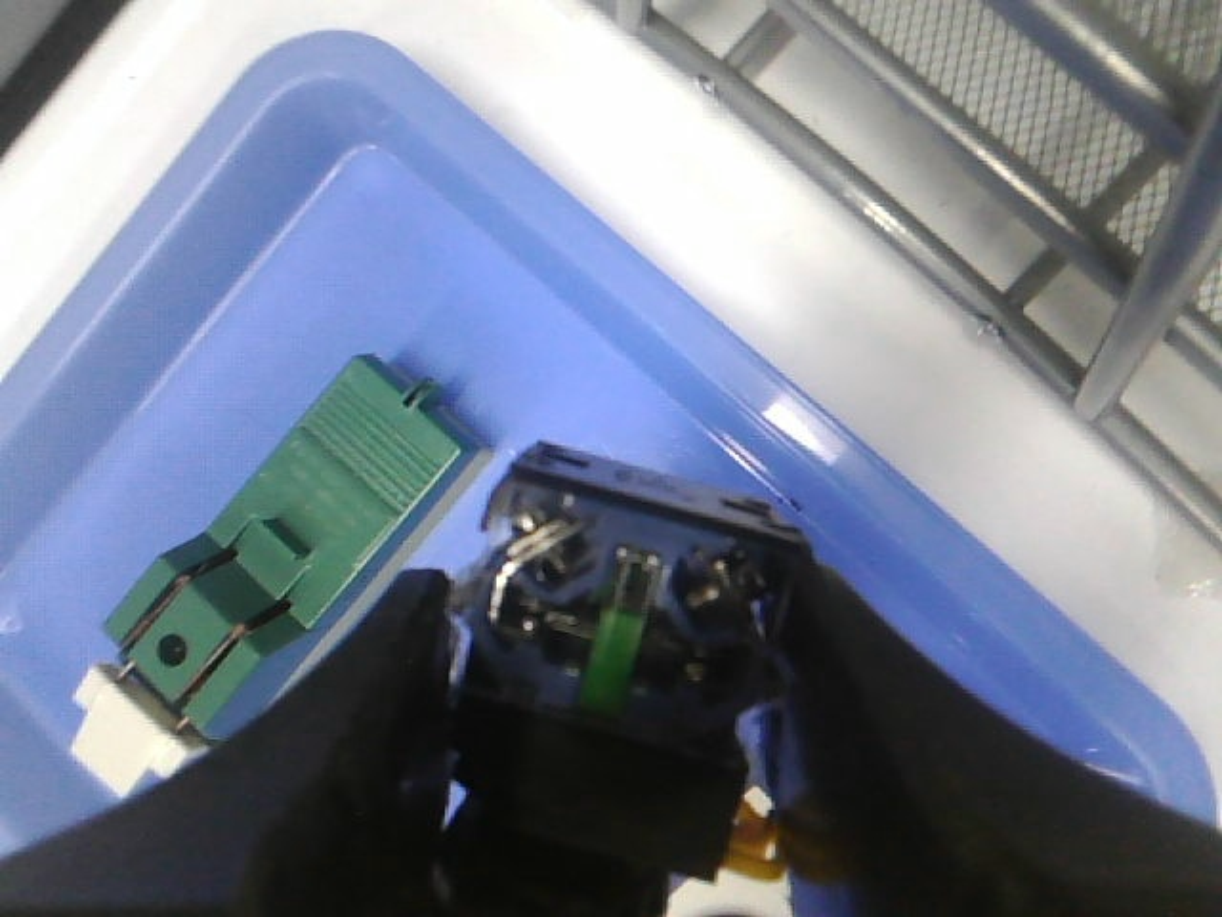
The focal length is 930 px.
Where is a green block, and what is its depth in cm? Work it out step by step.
Pixel: (371, 457)
Opposite edges: (150, 684), (430, 395)
Apparent span = sqrt((430 - 150)^2 + (684 - 395)^2) = 402 px
True span: about 10.8 cm
Distance from the camera = focal length * true span / apparent span = 930 * 10.8 / 402 = 25.0 cm
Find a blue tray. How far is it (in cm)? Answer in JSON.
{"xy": [340, 214], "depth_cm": 30.1}
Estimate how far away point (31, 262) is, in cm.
31.6
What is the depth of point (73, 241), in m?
0.32
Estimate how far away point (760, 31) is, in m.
0.28
